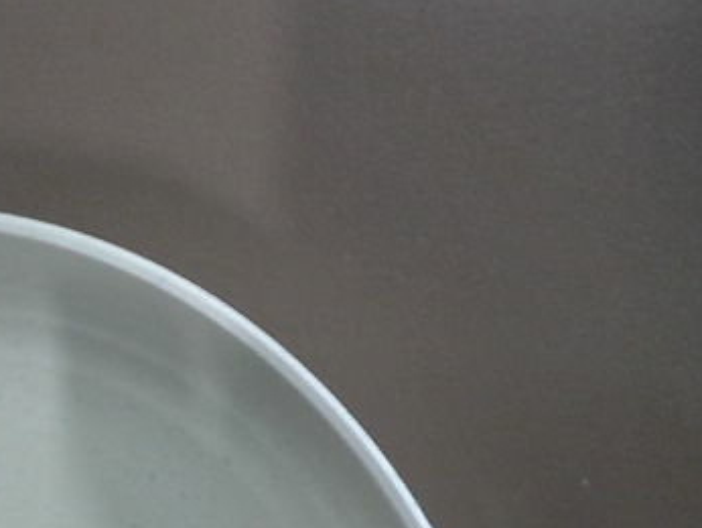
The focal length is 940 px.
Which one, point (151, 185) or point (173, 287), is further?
point (151, 185)

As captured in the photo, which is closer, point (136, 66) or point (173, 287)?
point (173, 287)

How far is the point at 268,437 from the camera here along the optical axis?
0.551ft

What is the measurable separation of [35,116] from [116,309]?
4.6cm

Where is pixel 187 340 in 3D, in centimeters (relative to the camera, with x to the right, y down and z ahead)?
(-2.9, 1.3, 16.6)

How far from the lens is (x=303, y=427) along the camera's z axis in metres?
0.16

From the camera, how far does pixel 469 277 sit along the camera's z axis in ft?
0.57

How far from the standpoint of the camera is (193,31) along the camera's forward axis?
7.07 inches

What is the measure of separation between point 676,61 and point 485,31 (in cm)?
3.5

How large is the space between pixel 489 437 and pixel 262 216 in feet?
0.19

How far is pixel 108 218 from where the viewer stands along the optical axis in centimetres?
18.3

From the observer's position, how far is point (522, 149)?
17.3 cm

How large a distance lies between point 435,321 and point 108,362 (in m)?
0.06

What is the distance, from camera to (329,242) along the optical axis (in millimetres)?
178

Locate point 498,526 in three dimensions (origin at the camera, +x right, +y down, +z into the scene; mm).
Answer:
(27, 48, 176)

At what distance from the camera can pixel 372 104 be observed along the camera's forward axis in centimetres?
17.6

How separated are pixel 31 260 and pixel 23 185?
0.03 metres

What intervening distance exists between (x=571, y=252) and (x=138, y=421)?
8.5cm

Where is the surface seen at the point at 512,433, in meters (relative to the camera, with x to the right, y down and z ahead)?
(0.029, 0.031, 0.175)

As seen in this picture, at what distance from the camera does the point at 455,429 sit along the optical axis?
176mm
